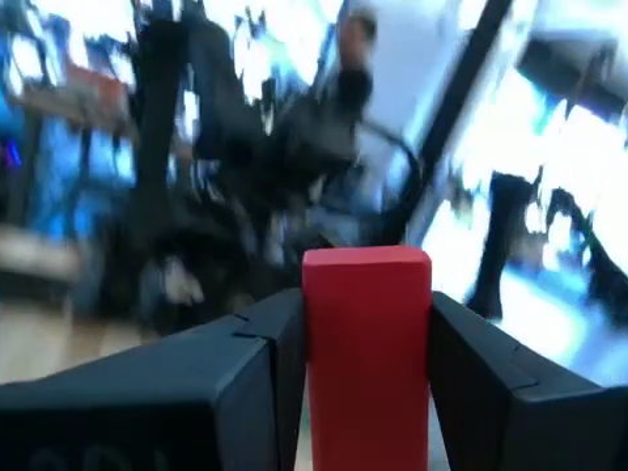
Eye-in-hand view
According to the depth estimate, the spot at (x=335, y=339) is 9.6cm from the camera.
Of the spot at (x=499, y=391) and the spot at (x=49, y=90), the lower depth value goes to the spot at (x=499, y=391).
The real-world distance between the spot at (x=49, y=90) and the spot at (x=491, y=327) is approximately 216.5cm.
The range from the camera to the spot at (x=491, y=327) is 8.2cm.
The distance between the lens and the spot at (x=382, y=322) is 9.5cm.
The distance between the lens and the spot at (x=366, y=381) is 9.7cm.
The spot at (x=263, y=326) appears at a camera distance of 7.9cm.
